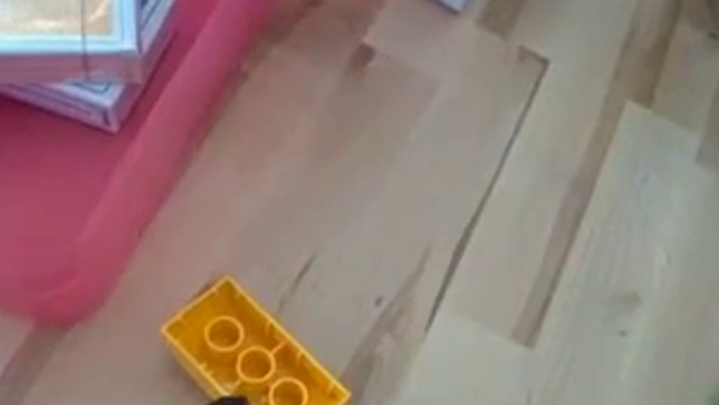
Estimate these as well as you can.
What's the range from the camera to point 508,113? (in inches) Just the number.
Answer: 14.8
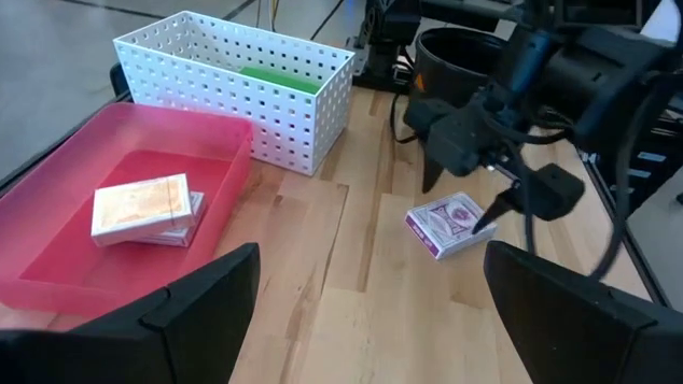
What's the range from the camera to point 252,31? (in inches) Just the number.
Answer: 20.4
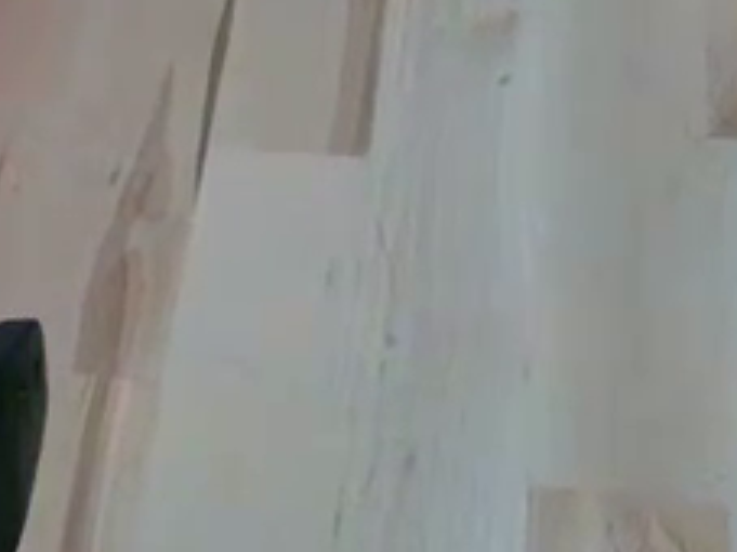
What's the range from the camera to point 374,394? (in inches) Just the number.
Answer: 9.9
